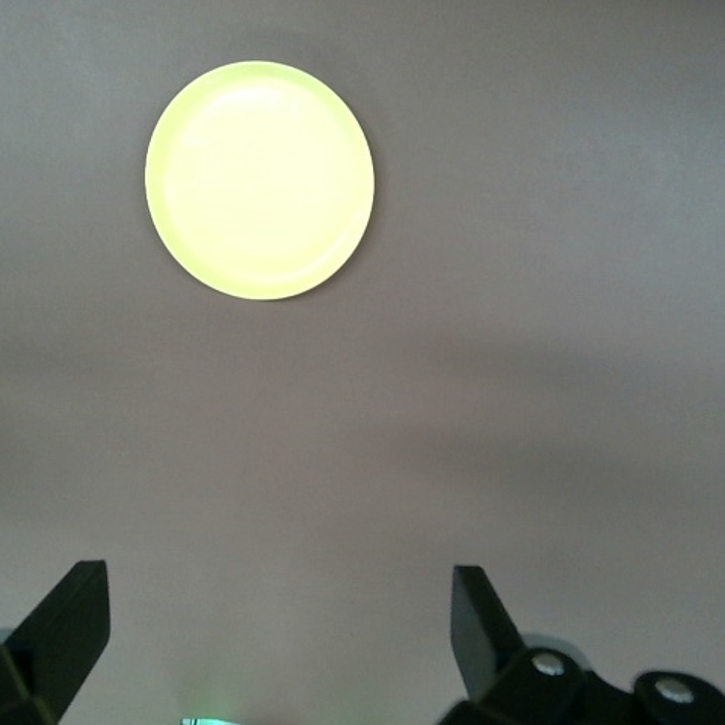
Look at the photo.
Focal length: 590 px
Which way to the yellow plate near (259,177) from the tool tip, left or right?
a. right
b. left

b.

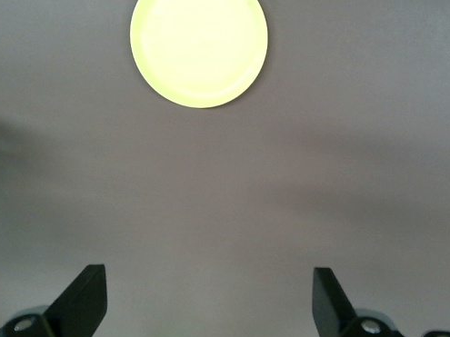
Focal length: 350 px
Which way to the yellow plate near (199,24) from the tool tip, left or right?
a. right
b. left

b.

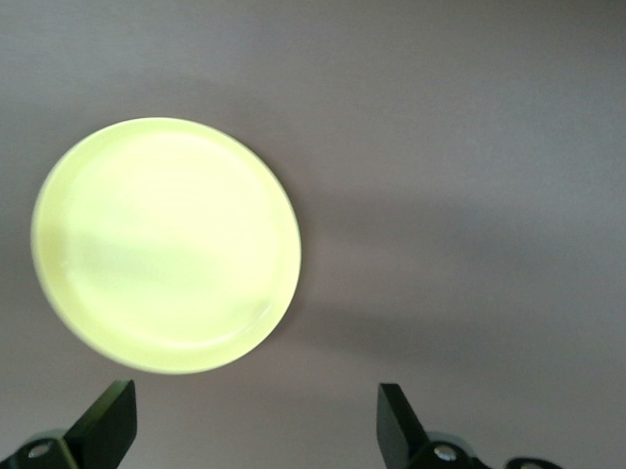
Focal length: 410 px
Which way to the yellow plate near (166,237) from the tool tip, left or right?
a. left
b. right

a.

